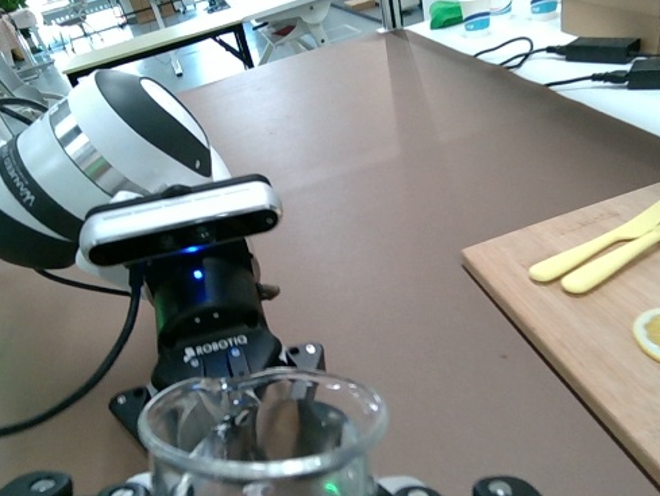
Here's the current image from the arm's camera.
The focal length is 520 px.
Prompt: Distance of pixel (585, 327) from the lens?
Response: The depth at pixel (585, 327) is 399 mm.

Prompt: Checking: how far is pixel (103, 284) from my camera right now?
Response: Pixel (103, 284) appears at a camera distance of 643 mm.

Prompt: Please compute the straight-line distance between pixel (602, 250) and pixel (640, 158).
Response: Measured in 3D, the distance from pixel (602, 250) to pixel (640, 158) is 222 mm.

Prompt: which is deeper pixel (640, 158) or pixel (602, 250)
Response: Between pixel (640, 158) and pixel (602, 250), the greater distance from the camera belongs to pixel (640, 158).

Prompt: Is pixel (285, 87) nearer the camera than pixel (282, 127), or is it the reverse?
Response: The nearer to the camera, of pixel (285, 87) and pixel (282, 127), is pixel (282, 127).

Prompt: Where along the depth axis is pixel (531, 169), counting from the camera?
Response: The camera's distance to pixel (531, 169) comes out to 648 mm.

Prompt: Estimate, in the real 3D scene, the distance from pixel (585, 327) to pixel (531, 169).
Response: Going straight from pixel (585, 327) to pixel (531, 169) covers 299 mm.

